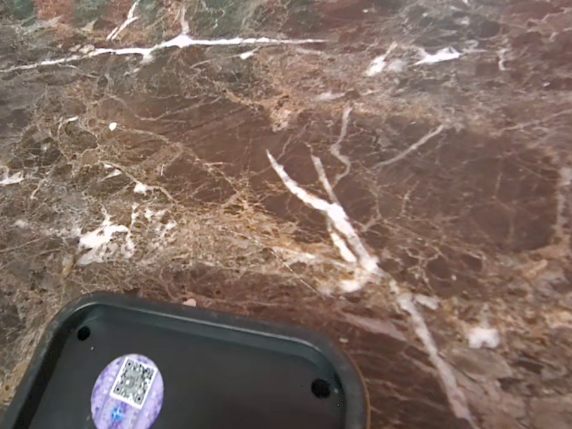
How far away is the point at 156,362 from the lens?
12.0 cm

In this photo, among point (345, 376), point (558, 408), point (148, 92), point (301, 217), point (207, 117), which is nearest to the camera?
point (345, 376)

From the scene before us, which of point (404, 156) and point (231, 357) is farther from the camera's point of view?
point (404, 156)

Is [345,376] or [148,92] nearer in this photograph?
[345,376]

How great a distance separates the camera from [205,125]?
0.24 m

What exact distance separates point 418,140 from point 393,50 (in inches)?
2.60

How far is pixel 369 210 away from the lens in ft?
0.64

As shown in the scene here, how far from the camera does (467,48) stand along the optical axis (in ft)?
0.81

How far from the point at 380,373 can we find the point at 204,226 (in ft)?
0.30

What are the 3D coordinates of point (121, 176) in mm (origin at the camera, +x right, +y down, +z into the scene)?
(-92, -20, 220)

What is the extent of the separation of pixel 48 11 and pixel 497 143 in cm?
38.2

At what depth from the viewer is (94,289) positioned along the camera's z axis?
17.9cm

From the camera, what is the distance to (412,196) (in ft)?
0.65

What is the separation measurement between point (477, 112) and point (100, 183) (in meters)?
0.19

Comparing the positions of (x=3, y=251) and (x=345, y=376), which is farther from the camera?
(x=3, y=251)

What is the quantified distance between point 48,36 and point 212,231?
0.899 feet

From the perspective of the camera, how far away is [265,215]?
19.6cm

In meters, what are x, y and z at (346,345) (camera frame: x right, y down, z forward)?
(0.019, 0.043, 0.160)

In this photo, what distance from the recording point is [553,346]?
6.23 inches

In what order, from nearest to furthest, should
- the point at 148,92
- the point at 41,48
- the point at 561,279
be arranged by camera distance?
1. the point at 561,279
2. the point at 148,92
3. the point at 41,48

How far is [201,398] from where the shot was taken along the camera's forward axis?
0.11 metres

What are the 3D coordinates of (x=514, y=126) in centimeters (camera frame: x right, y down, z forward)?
(9.2, -3.5, 21.4)

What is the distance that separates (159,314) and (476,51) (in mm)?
205
